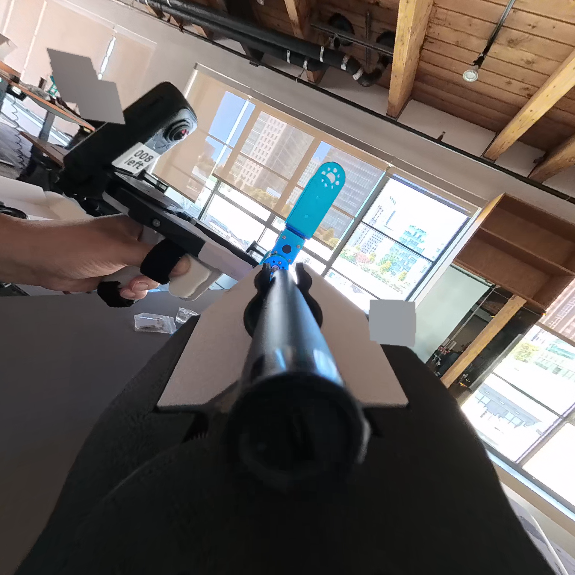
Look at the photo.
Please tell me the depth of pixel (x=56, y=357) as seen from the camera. 245 mm
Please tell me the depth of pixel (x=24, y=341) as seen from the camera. 241 mm
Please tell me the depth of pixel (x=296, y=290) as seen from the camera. 116 mm
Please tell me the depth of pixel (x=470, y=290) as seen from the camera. 2585 mm
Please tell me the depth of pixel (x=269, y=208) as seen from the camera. 3915 mm
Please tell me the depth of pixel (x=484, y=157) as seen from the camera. 2729 mm
